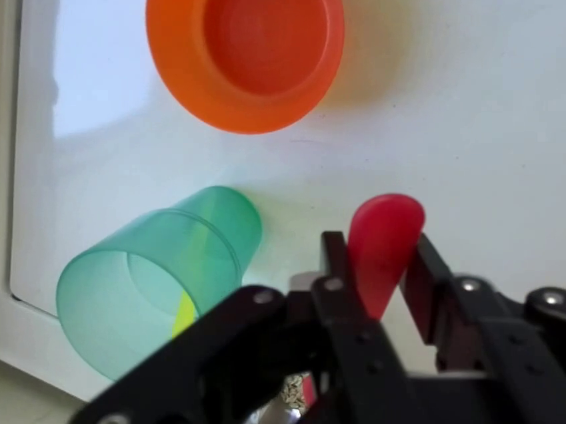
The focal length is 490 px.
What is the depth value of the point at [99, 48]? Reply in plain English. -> It's roughly 35 cm from the lens.
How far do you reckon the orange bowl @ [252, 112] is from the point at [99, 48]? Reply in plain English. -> It's about 13 cm.
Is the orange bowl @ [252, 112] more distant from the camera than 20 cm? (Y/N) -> Y
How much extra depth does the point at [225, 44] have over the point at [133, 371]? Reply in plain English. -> Depth difference is 23 cm.
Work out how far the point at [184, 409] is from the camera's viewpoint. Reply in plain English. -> Looks like 9 cm.
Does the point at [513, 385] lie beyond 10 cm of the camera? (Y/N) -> N
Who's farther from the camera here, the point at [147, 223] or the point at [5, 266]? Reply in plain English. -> It would be the point at [5, 266].
